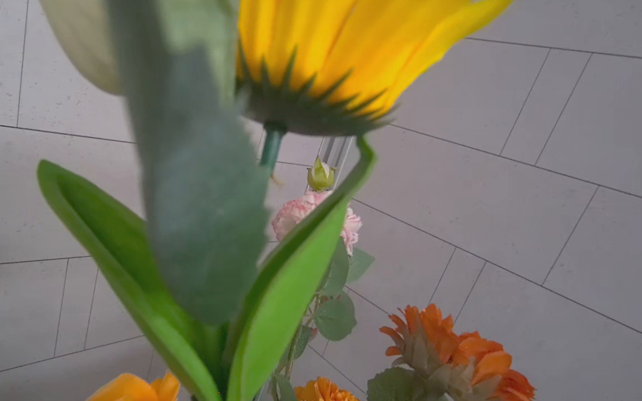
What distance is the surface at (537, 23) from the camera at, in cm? 51.7 cm.
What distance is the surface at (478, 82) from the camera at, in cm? 54.9 cm.
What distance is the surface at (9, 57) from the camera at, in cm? 25.3 cm.
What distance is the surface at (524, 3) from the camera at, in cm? 52.2 cm.
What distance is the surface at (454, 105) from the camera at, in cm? 56.3 cm.
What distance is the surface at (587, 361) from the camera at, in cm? 49.5 cm.
